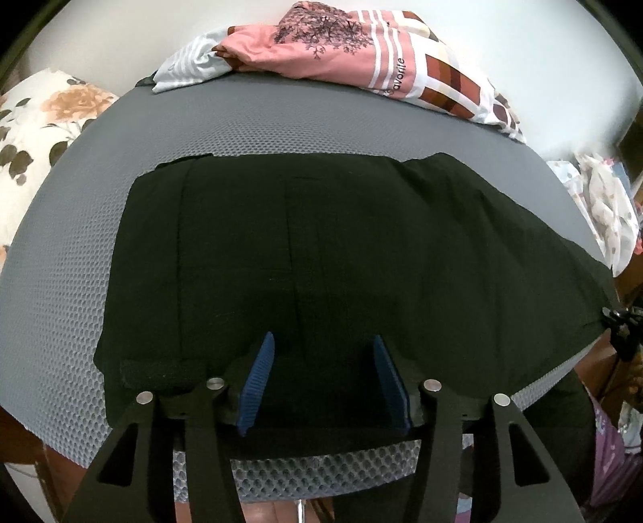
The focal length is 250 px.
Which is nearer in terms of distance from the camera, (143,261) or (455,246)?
(143,261)

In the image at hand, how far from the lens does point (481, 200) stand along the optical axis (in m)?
0.187

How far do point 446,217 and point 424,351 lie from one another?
110mm

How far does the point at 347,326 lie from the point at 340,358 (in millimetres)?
17

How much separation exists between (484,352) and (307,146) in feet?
0.801

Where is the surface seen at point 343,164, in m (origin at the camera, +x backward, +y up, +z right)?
(-0.179, 0.084, 0.016)

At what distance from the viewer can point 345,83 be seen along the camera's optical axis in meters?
0.347

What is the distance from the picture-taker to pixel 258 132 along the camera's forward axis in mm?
235

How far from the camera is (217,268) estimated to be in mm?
132

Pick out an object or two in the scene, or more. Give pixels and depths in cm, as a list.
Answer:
- black pants (342,250): 14.8 cm

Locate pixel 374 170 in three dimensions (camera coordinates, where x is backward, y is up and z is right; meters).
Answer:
(-0.181, 0.080, 0.041)

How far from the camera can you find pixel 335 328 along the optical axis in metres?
0.126

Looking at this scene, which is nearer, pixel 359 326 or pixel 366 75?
pixel 359 326

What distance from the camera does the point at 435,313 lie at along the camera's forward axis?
0.465ft

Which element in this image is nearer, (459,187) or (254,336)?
(254,336)

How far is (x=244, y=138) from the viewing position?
225mm

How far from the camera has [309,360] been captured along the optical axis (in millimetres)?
117

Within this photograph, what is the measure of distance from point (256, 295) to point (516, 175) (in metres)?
0.516
